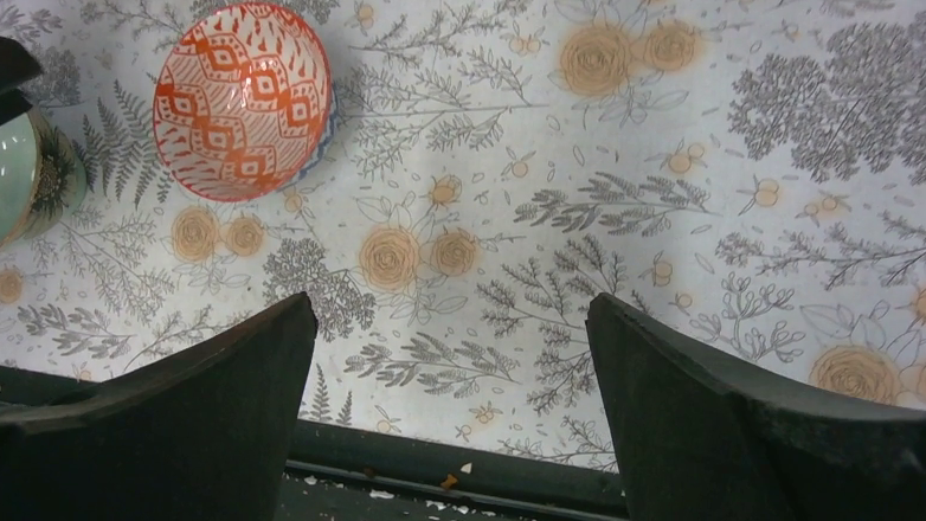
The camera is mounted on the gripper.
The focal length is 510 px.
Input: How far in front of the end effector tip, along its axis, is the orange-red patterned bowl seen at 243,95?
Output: 21.0 centimetres
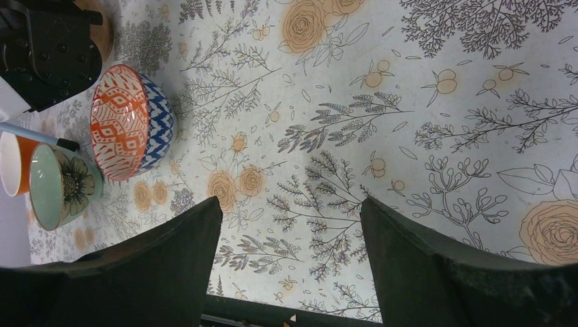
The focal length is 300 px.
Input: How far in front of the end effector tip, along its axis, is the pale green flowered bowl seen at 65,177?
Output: 14.3 centimetres
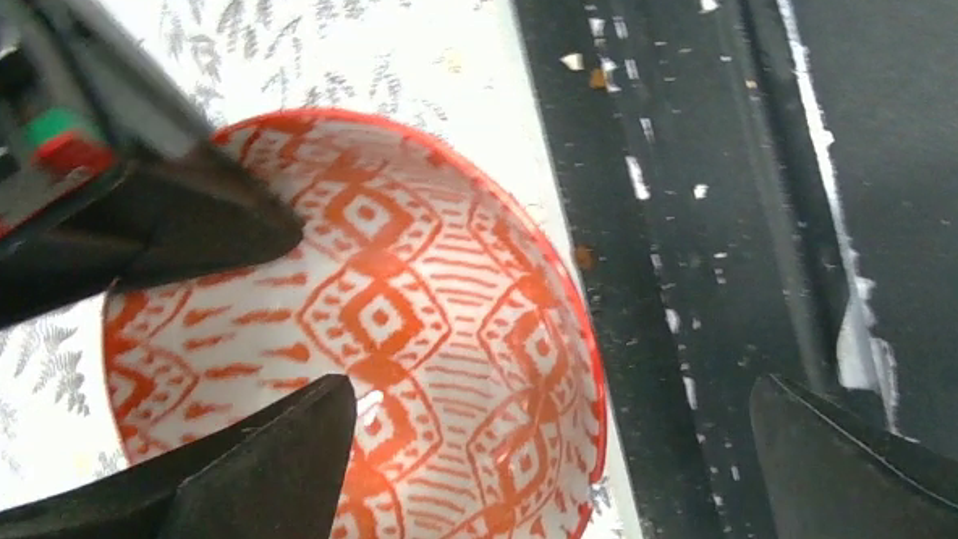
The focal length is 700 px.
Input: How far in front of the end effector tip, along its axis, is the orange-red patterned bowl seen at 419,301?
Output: 3.4 centimetres
